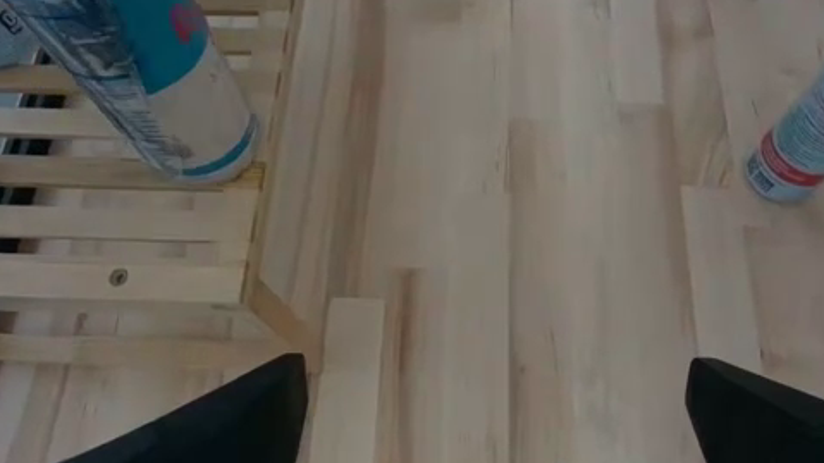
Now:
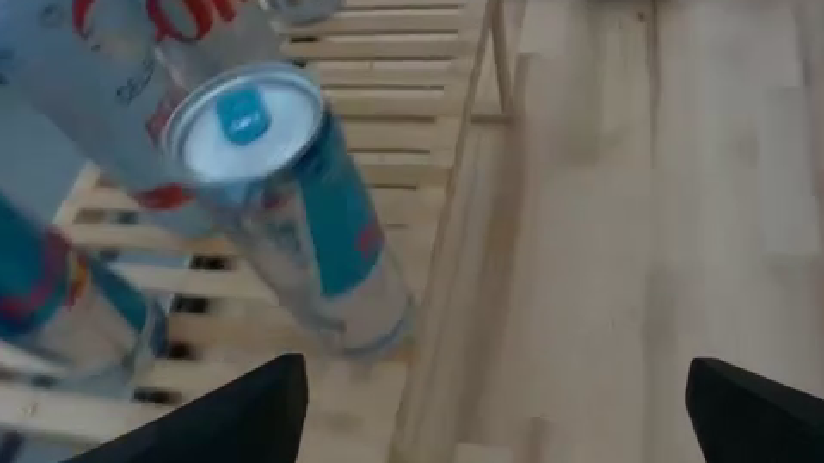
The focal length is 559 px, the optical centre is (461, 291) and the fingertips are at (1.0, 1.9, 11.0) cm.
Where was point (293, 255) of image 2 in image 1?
[104, 48]
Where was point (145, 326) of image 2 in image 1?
out of view
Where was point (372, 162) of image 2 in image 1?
out of view
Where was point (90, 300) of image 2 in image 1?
out of view
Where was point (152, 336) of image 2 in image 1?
out of view
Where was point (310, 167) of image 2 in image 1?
out of view
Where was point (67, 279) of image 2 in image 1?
out of view
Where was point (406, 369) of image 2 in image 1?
[258, 193]
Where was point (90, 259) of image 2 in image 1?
out of view
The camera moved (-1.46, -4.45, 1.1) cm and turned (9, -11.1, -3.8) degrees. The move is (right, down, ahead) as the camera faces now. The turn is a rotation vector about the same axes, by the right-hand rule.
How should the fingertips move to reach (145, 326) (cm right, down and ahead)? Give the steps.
Match in image 1: out of view, so can't triangulate
Depth ≈ 27.9 cm
Right of the camera = (x - centre x) × depth / focal length = (145 - 461) × 27.9 / 559 = -15.8 cm
Down from the camera = (y - centre y) × depth / focal length = (326 - 291) × 27.9 / 559 = 1.7 cm
Offset = (right, down, depth) - fingertips = (-15.8, 1.7, 27.9) - (1.0, 1.9, 11.0) = (-16.8, -0.2, 16.9) cm
Between the fingers? no
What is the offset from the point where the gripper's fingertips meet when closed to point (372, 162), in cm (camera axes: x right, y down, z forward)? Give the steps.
Match in image 1: out of view, so can't triangulate
Depth ≈ 32.9 cm
Right of the camera = (x - centre x) × depth / focal length = (372 - 461) × 32.9 / 559 = -5.2 cm
Down from the camera = (y - centre y) × depth / focal length = (162 - 291) × 32.9 / 559 = -7.6 cm
Offset = (right, down, depth) - fingertips = (-5.2, -7.6, 32.9) - (1.0, 1.9, 11.0) = (-6.2, -9.5, 21.9) cm
Between the fingers? no
